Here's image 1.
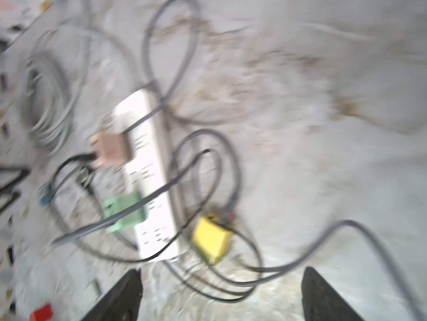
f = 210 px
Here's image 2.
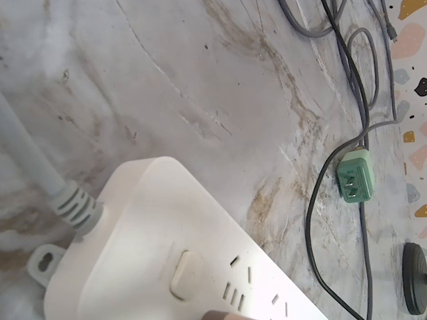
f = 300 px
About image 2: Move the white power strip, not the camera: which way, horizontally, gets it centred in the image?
right
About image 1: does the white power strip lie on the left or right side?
left
